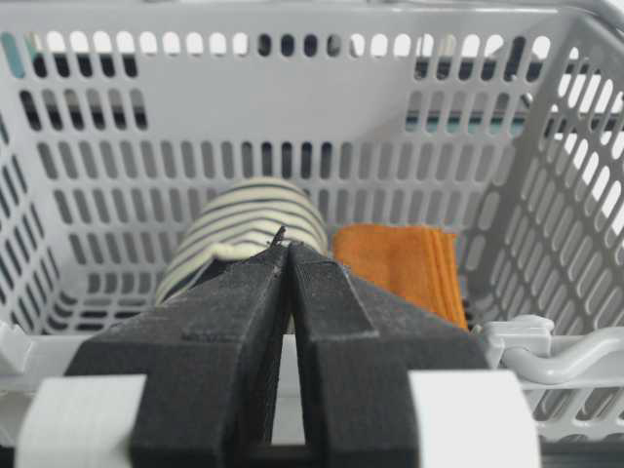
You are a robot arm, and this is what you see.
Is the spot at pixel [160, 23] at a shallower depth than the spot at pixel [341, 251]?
yes

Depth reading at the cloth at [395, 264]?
43.7 cm

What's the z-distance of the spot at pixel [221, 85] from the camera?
40.9 cm

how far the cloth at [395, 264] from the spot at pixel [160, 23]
22.1 cm

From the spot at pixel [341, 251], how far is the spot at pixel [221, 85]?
14.3 cm

